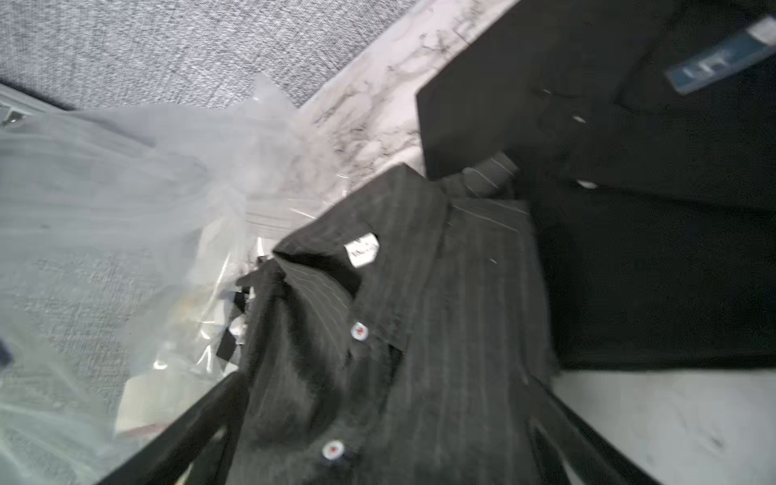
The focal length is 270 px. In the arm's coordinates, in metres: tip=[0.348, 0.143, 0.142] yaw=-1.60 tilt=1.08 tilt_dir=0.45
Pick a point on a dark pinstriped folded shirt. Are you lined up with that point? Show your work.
Dark pinstriped folded shirt: at (419, 314)
Where the gripper would land if it went straight down: (473, 383)
Gap right in the picture ≈ -0.028 m
Gap up in the picture ≈ 0.037 m
Picture right, in the arm's axes = (cos(yaw), sin(yaw)) = (cos(-1.60), sin(-1.60)) = (-0.029, -1.000)
Picture up, in the arm's axes = (-sin(yaw), cos(yaw)) = (1.000, -0.029)
Move = gap right × picture right + gap up × picture up = -0.028 × (-0.029, -1.000) + 0.037 × (1.000, -0.029) = (0.038, 0.027) m
New position = tip + move = (0.348, 0.143) + (0.038, 0.027) = (0.386, 0.170) m
Length of the move = √(0.038² + 0.027²) = 0.047 m
Lined up (within 0.02 m)? 0.047 ≥ 0.02, so no
